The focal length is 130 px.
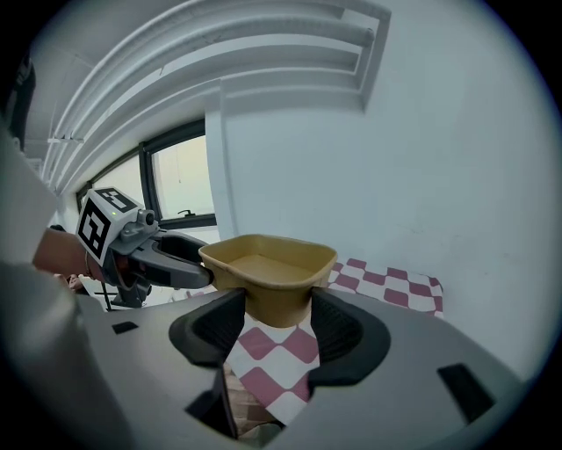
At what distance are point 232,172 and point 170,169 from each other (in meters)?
0.804

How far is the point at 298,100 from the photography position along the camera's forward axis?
2.170ft

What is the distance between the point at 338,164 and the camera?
0.767 meters

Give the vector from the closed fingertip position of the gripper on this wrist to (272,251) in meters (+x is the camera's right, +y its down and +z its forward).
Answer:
(-0.004, -0.014, 0.069)

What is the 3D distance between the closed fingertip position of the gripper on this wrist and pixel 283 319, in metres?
0.030

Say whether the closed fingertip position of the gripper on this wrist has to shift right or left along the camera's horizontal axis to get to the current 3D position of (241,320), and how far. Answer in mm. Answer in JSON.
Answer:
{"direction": "left", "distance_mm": 22}

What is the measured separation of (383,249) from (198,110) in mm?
1631

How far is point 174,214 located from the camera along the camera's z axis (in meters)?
1.138

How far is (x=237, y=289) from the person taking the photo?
0.297 ft

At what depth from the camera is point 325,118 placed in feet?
2.269

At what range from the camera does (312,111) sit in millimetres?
680

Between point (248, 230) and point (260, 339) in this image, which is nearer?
point (260, 339)

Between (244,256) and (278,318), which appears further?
(244,256)

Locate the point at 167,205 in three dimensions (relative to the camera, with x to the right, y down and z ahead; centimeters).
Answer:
(-115.6, -17.7, 111.0)

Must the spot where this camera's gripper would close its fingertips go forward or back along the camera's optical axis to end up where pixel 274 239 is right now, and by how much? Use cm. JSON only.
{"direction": "forward", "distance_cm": 6.7}

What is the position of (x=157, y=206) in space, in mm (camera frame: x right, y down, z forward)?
(-1277, -171, 1084)

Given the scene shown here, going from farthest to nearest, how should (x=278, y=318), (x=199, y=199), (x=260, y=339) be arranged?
(x=199, y=199) → (x=260, y=339) → (x=278, y=318)

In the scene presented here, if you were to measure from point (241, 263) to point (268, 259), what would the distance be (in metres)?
0.035

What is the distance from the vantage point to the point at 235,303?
7.9 cm

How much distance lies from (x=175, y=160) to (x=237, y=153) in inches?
30.33

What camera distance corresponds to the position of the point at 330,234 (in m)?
0.884

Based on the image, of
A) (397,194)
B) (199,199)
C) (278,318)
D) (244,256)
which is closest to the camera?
(278,318)

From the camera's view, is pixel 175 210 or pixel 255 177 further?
pixel 175 210

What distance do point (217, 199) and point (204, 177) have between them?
45.9 centimetres

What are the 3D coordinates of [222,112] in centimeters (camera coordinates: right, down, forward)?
(-36.2, -69.2, 65.1)

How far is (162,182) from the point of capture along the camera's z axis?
1.045m

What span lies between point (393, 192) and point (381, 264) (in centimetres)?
46.0
